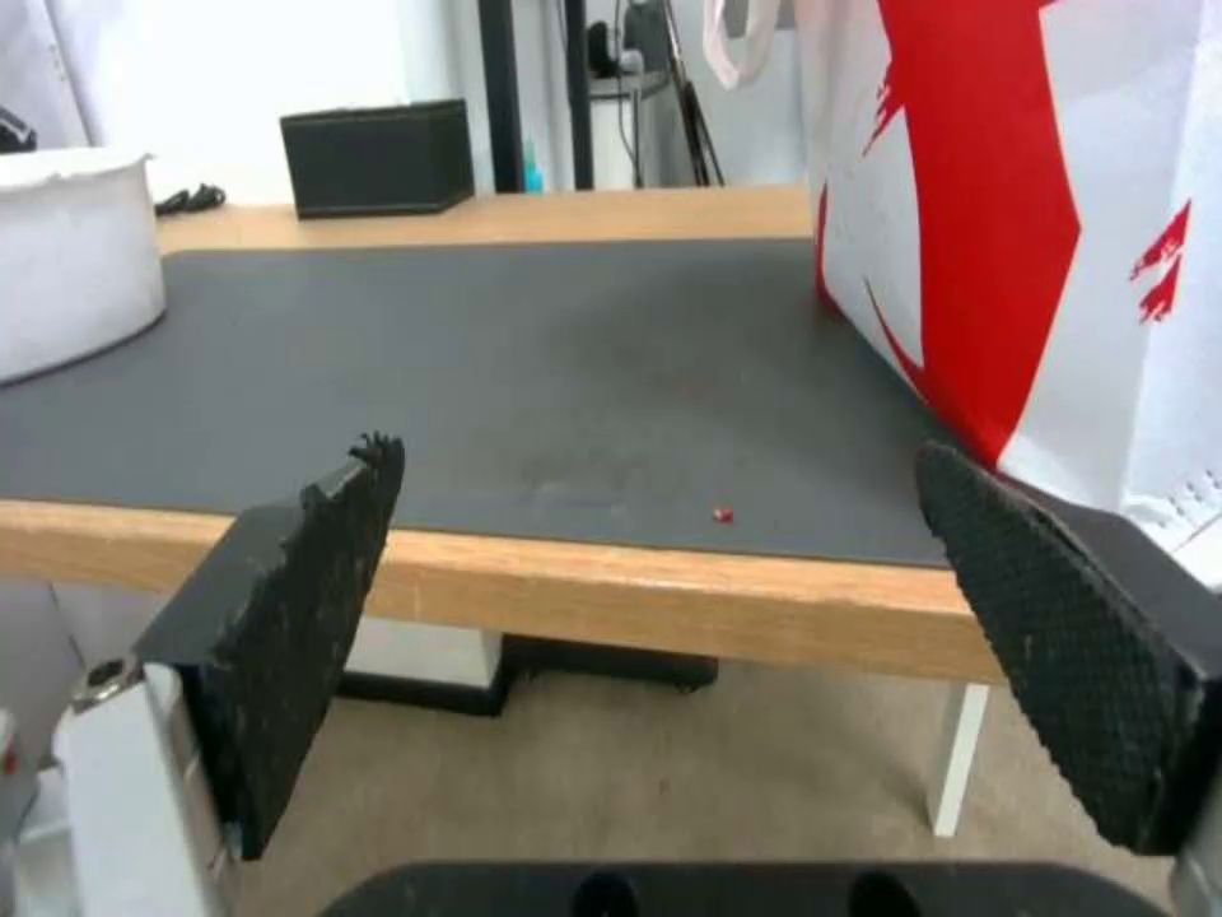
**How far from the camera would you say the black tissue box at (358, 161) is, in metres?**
It's roughly 0.774 metres from the lens.

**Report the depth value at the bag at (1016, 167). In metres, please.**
Somewhere near 0.196 metres.

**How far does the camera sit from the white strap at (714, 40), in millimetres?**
275 millimetres, roughly.

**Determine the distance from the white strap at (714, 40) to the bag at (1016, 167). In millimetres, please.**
approx 135 millimetres

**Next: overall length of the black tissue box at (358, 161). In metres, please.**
Estimated 0.226 metres.

